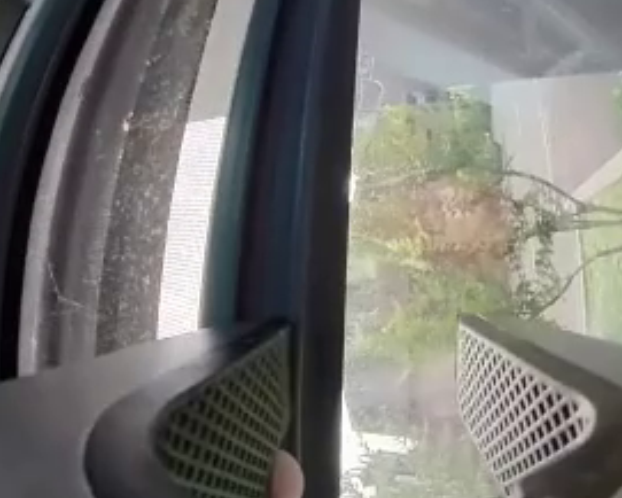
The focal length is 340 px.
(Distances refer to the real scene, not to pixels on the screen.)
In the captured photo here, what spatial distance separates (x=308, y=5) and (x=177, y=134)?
182 millimetres

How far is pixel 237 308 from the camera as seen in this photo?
129mm

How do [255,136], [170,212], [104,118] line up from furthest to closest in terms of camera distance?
[170,212], [104,118], [255,136]

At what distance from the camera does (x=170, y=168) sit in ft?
0.877

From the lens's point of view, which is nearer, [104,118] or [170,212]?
[104,118]

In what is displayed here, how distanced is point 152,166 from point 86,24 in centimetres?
11.4

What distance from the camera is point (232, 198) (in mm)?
127

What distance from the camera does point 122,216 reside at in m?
0.237

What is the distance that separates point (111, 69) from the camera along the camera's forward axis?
0.671 ft

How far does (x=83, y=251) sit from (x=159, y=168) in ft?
0.271

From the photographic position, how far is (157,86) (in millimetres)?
242

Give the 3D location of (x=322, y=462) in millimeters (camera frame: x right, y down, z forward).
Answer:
(2, 80, 130)

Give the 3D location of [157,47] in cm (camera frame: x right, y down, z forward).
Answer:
(-12.6, -14.6, 23.3)

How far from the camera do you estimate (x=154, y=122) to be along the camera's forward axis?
0.812 ft

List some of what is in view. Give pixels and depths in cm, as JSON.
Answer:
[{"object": "bar", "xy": [317, 131], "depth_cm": 12.1}]

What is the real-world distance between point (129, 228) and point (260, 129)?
6.44 inches

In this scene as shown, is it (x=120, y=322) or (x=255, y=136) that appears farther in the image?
(x=120, y=322)

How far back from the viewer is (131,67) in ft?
0.717
